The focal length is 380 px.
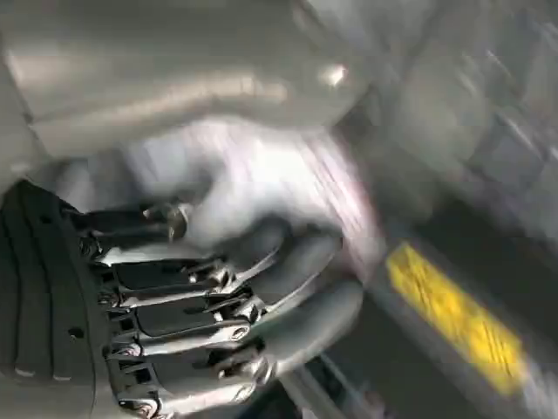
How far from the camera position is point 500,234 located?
0.27 m

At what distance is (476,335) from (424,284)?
0.143 ft

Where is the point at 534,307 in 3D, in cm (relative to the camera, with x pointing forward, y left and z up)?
(24.9, -15.9, -6.1)

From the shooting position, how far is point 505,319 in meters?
0.25

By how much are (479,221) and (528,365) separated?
94 millimetres

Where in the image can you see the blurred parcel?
(268, 182)

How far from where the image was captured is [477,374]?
9.69 inches

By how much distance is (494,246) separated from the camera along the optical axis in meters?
0.27

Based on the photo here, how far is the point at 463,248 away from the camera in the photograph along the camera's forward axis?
10.75 inches

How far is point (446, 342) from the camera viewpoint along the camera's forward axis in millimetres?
257

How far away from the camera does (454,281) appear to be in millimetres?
268

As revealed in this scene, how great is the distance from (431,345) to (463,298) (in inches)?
1.50

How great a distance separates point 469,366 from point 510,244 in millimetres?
84

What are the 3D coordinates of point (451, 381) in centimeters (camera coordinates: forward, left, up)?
(24.9, -10.9, -11.0)

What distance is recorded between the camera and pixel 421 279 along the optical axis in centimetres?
27.4
